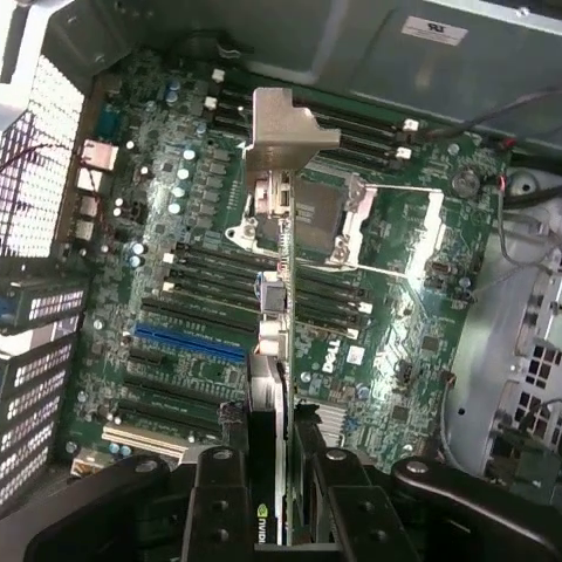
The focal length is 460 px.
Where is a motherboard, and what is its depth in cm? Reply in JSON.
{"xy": [172, 239], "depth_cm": 34.9}
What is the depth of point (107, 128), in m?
0.34
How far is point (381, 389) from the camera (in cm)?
35.4
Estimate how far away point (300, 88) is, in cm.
34.1
